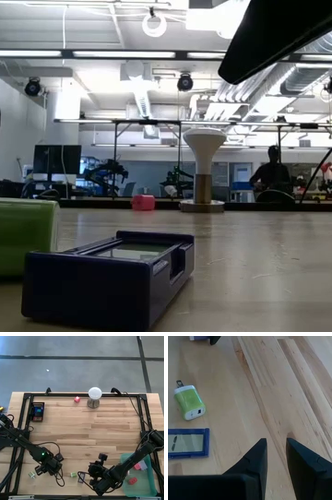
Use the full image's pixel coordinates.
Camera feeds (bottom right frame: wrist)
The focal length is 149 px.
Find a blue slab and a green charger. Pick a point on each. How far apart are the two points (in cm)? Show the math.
Blue slab: pixel (179, 444), depth: about 17.4 cm
Green charger: pixel (189, 403), depth: about 18.1 cm
Difference in the image plane: about 5.0 cm
Depth difference = 18.1 - 17.4 = 0.7 cm
Straight-line distance = sqrt(difference in the image plane^2 + depth difference^2) = sqrt(5.0^2 + 0.7^2) = 5.0 cm
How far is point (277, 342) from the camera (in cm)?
31.8
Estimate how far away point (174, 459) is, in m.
0.18
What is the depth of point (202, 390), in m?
0.22
